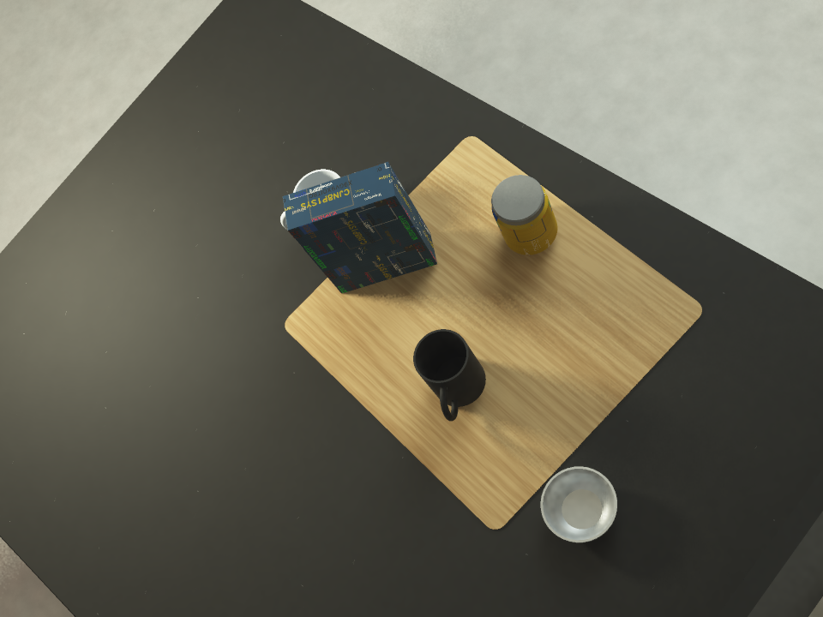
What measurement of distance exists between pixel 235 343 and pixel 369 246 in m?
0.296

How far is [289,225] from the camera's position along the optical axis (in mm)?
1505

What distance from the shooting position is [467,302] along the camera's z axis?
1632mm

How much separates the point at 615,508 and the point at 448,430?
0.887ft

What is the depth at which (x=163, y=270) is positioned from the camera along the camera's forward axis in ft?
5.954

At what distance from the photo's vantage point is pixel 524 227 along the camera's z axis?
154.9cm

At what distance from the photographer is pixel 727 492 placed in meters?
1.423

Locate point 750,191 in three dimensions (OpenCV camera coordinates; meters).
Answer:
(0.706, -0.244, 2.264)

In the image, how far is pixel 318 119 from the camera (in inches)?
72.64

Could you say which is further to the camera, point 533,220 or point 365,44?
point 365,44

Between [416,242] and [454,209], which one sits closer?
[416,242]

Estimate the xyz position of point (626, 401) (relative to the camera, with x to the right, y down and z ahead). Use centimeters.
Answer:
(29.8, 12.9, 150.7)

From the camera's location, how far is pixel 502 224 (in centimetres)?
156.0

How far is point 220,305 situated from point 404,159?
379 millimetres

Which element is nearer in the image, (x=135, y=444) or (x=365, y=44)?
(x=135, y=444)

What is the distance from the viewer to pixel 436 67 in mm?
2612

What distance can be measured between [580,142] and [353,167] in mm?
803
